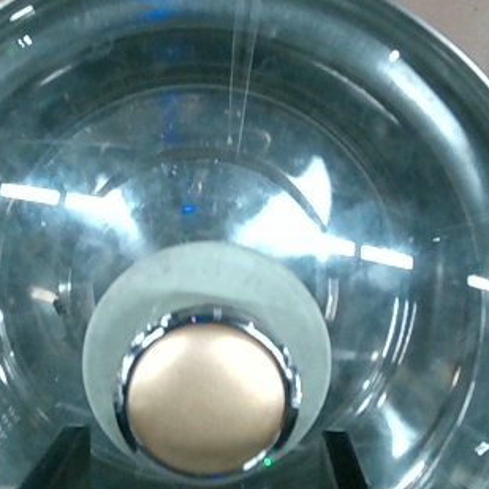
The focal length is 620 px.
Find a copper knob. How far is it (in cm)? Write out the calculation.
Location: (208, 399)
Edge pixels: (139, 355), (272, 444)
Span in pixels = sqrt((272 - 139)^2 + (444 - 355)^2) = 160 px
Actual span ≈ 3.8 cm
Distance from the camera = focal length * actual span / span in pixels = 620 * 3.8 / 160 = 14.7 cm
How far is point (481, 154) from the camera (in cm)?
20.1
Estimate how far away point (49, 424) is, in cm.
24.8
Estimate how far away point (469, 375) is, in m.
0.22
